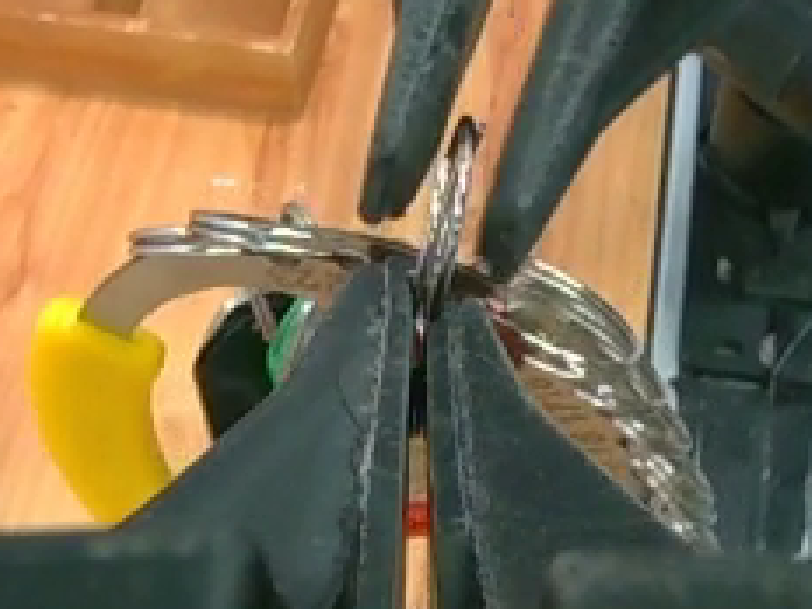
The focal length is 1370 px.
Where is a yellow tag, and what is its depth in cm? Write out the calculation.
Position in the image: (99, 393)
Opposite edges: (37, 414), (152, 407)
Size in pixels = √((152 − 37)² + (414 − 407)²) = 115 px
Actual size ≈ 1.6 cm
Distance from the camera = focal length × actual size ÷ size in pixels = 1370 × 1.6 ÷ 115 = 19.1 cm
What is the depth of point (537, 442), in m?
0.10
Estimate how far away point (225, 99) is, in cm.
58.7
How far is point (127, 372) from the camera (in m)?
0.19
